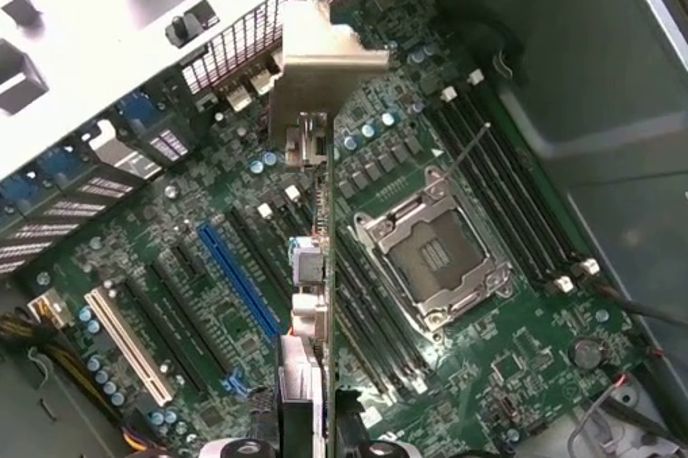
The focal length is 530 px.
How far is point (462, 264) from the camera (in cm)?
34.9
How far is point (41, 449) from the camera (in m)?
0.266
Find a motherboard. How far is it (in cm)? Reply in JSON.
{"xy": [473, 339], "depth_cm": 35.4}
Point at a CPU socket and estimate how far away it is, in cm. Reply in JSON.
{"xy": [438, 256], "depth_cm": 34.8}
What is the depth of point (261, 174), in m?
0.343
